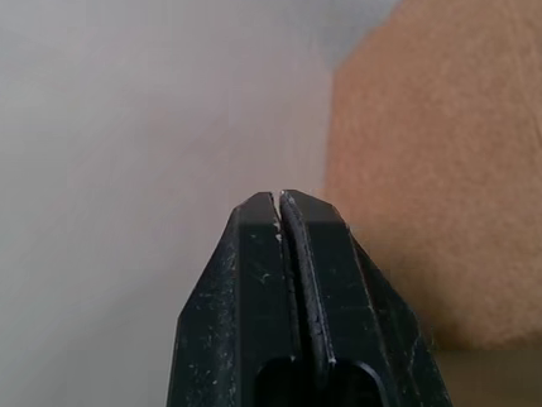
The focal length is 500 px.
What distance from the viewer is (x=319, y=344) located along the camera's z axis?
62 millimetres

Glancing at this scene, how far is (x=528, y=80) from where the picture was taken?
84mm

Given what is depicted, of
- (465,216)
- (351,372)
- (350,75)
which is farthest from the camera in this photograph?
(350,75)

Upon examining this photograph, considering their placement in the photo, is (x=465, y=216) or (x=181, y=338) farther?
(x=465, y=216)

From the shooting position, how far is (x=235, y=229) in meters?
0.07

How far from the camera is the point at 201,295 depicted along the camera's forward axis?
2.60 inches

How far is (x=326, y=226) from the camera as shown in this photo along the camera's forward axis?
0.07 metres

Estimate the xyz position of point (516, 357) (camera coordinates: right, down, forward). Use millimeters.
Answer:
(35, 22, 76)

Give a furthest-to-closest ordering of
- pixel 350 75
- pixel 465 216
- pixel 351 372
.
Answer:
1. pixel 350 75
2. pixel 465 216
3. pixel 351 372

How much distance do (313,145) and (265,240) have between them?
0.06m

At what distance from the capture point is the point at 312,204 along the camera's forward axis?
8.0 centimetres

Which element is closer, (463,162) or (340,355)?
(340,355)

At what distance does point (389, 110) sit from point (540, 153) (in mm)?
42

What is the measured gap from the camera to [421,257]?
9.3 cm

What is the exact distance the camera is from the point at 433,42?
108 mm

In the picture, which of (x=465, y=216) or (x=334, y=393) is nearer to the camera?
(x=334, y=393)

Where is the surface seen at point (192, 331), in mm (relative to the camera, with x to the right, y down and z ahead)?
(-10, 16, 62)

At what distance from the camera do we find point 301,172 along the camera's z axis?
4.94 inches

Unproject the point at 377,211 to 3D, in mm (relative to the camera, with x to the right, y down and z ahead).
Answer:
(22, 2, 108)

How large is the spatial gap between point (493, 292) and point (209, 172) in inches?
2.47

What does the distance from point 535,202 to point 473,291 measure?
0.02 meters

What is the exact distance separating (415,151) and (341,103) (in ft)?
0.13
